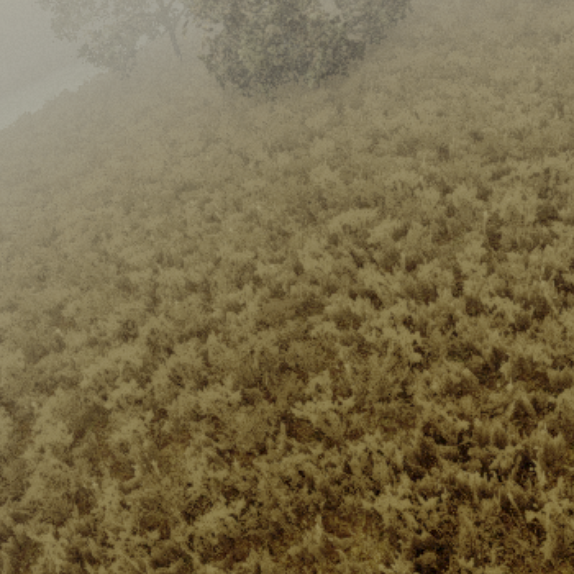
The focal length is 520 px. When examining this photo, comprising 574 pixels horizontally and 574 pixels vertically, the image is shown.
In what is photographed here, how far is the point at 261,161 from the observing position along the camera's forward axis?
1256 centimetres

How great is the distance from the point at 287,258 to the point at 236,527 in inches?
168

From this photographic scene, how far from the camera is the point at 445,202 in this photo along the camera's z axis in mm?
8767

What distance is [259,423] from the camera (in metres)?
6.06

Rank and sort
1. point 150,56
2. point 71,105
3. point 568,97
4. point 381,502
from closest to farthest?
point 381,502 → point 568,97 → point 71,105 → point 150,56

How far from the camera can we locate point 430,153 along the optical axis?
9.87 meters

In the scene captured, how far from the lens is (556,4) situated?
14.9 metres

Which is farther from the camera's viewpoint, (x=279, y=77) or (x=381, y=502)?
(x=279, y=77)

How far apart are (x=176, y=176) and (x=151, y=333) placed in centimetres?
598

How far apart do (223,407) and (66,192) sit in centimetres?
1050

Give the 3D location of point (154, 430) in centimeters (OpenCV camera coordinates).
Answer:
(-176, 185, 697)

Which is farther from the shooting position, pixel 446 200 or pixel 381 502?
pixel 446 200

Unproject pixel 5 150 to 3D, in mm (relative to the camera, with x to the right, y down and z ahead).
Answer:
(-12899, -6299, 22516)

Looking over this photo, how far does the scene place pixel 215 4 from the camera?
50.4 ft

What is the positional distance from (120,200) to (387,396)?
8.99 meters

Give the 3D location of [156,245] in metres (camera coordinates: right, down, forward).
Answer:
(-2.70, -0.89, 10.52)

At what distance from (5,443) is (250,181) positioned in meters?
6.57

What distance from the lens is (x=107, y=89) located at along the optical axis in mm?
26789

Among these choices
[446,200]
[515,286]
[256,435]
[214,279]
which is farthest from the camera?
[214,279]

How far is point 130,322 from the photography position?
28.8 ft

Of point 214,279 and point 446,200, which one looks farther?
point 214,279

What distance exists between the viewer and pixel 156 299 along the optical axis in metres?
9.51

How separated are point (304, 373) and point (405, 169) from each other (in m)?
4.97
